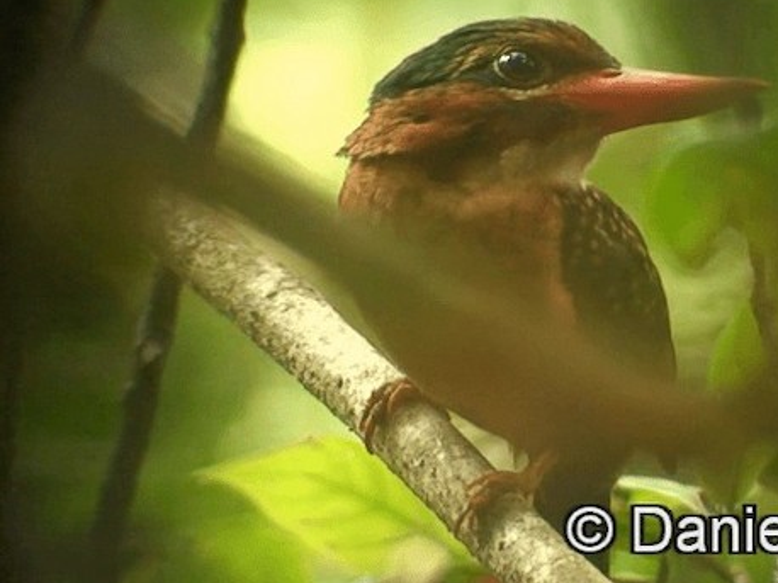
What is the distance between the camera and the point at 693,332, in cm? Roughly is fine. around 57 centimetres
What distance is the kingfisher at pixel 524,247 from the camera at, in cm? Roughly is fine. around 56 centimetres
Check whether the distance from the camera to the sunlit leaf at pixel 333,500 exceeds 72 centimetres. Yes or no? no
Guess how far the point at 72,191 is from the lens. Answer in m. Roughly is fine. around 0.58 metres
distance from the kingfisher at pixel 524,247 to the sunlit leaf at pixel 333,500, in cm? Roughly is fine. around 8 centimetres
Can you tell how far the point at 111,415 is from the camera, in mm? around 584 millimetres
